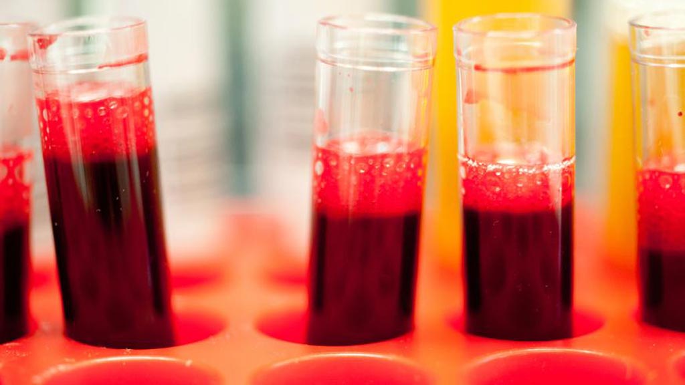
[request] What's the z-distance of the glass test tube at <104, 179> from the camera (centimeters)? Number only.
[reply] 16.5
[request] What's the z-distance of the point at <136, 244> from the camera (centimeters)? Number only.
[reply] 16.7
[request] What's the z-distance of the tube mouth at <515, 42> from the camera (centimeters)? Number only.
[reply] 16.2
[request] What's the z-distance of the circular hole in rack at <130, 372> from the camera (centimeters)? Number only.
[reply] 16.4
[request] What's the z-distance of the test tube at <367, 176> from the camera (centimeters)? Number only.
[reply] 16.6
